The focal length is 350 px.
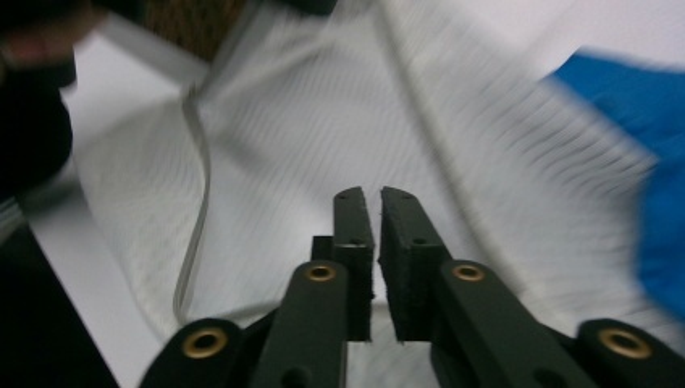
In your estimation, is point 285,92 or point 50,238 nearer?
point 50,238

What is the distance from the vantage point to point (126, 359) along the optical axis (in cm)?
16.4

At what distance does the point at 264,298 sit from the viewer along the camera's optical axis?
6.71 inches

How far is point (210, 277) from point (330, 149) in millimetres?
95

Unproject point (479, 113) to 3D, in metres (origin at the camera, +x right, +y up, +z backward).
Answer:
(0.081, 0.047, -0.208)

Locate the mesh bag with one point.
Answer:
[323, 122]

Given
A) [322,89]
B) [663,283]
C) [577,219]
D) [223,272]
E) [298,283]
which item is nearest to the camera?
[298,283]

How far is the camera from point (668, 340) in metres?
0.116

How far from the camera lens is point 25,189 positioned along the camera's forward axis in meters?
0.210

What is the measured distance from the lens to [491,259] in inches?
5.93

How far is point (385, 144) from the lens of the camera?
20.4 centimetres

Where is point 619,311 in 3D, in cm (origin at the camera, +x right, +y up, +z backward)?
(10.7, -4.5, -13.4)

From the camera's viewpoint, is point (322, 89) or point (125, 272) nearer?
point (125, 272)

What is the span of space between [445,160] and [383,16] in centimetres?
17.7

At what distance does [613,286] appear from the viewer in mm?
140

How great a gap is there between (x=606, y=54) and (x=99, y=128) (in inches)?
13.90

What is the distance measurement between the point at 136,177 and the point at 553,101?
0.839 feet

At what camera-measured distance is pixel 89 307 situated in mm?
177
